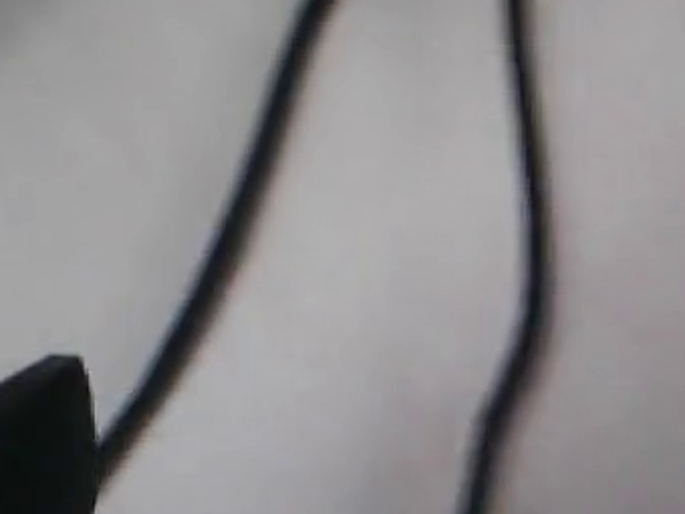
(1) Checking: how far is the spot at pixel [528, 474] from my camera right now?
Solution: ~25.1 centimeters
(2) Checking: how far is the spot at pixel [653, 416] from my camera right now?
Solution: ~24.5 centimeters
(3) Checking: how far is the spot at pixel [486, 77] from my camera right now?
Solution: ~26.1 centimeters
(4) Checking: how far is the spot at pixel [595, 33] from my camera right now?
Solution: ~25.6 centimeters
